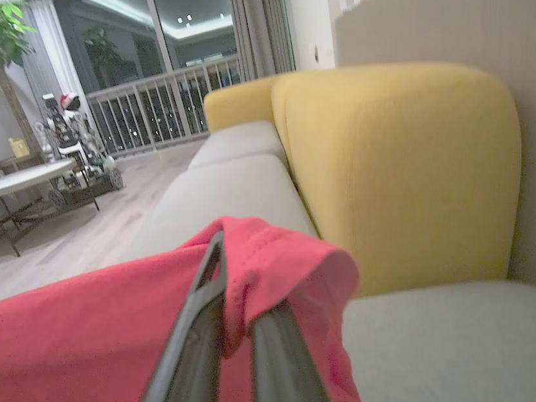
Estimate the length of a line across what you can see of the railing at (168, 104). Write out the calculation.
Actual size ≈ 82.8 cm
Edge pixels: (161, 75), (178, 142)
Size in the image = √((178 − 161)² + (142 − 75)²) = 69 px
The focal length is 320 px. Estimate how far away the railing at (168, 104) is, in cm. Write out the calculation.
Depth = focal length × actual size / size in the image = 320 × 82.8 / 69 = 384.0 cm
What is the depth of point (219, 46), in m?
3.711
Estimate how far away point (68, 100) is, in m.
3.423
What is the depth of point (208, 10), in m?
3.583
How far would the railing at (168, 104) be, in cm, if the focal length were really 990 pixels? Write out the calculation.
Depth = focal length × actual size / size in the image = 990 × 82.8 / 69 = 1188.0 cm
